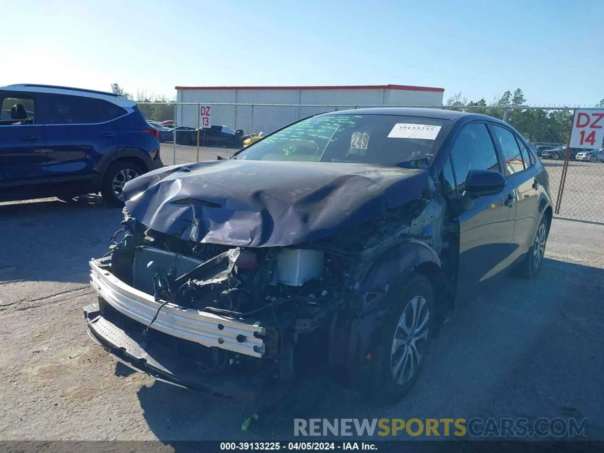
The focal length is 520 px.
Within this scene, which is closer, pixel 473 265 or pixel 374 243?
pixel 374 243

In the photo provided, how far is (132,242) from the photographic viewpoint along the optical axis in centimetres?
346

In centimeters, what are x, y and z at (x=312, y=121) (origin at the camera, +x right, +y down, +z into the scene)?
(10, -101, 496)

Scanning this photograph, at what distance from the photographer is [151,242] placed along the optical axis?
3.43 meters

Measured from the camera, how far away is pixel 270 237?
9.11 ft

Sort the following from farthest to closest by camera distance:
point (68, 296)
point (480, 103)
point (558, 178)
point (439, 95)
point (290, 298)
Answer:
point (439, 95)
point (480, 103)
point (558, 178)
point (68, 296)
point (290, 298)

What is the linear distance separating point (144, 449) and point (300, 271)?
128cm

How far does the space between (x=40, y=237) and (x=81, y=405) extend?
4406mm

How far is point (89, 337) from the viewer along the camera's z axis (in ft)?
13.1

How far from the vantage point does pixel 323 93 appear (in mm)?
33438

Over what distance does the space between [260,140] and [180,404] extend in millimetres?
2609

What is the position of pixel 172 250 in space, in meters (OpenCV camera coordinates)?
(-0.83, 0.15, 3.30)

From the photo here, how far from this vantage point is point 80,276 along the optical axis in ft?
17.9

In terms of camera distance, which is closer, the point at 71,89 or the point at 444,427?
the point at 444,427

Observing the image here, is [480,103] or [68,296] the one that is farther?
[480,103]

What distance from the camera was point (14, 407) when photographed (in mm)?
3156

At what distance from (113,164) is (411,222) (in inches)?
268

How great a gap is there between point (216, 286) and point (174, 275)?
1.06 feet

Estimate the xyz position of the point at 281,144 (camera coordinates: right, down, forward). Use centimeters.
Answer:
(-19, -74, 464)

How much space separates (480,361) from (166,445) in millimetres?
2401

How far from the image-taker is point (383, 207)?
2994 millimetres

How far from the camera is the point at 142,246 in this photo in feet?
11.0

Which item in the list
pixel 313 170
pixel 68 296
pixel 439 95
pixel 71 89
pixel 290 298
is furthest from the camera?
pixel 439 95
